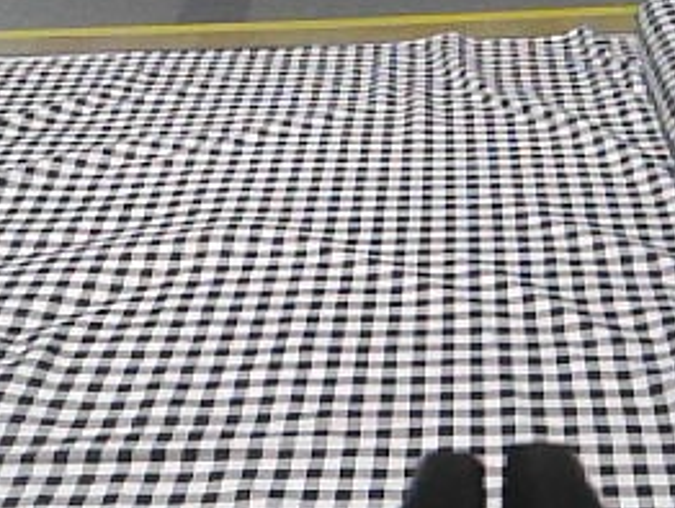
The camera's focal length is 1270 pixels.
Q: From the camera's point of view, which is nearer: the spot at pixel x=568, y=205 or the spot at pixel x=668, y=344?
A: Between the spot at pixel x=568, y=205 and the spot at pixel x=668, y=344, the one more in the foreground is the spot at pixel x=668, y=344.
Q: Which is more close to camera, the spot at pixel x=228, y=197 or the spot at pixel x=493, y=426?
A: Out of the spot at pixel x=228, y=197 and the spot at pixel x=493, y=426, closest to the camera is the spot at pixel x=493, y=426.
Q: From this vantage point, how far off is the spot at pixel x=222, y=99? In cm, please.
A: The distance from the camera to the spot at pixel x=222, y=99 comes out to 140.8 cm.
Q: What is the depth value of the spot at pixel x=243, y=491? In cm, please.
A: Relative to the camera, the spot at pixel x=243, y=491 sits at a depth of 83.0 cm.
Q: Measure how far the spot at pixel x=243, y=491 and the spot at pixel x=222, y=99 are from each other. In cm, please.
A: Going straight from the spot at pixel x=243, y=491 to the spot at pixel x=222, y=99 covers 66.4 cm.
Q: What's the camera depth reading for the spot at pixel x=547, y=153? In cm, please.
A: The image puts the spot at pixel x=547, y=153 at a depth of 121.3 cm.
